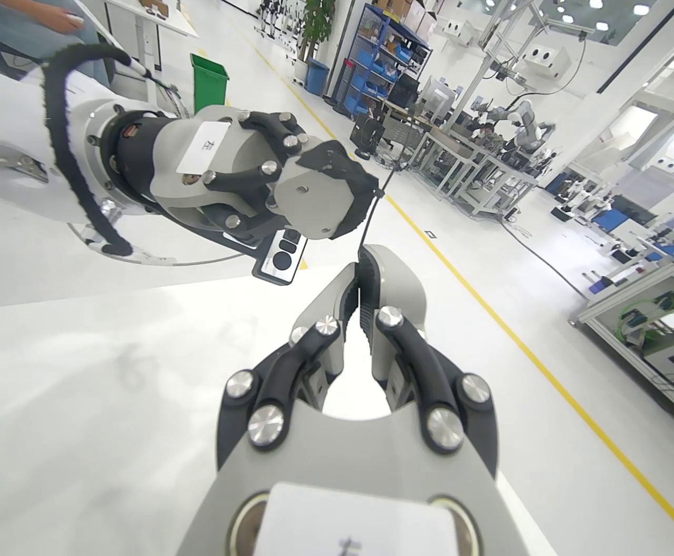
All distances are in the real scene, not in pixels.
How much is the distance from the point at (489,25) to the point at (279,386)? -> About 464.6 centimeters.
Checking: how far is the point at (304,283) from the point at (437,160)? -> Somewhere around 434.1 centimeters.
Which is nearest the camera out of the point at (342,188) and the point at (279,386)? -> The point at (279,386) is nearer the lens.
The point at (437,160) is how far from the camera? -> Roughly 413.7 centimeters from the viewpoint.
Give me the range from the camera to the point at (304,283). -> It's 49.8 centimeters away.
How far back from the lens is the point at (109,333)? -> 29.8 centimeters or so.
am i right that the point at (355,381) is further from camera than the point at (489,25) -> nope
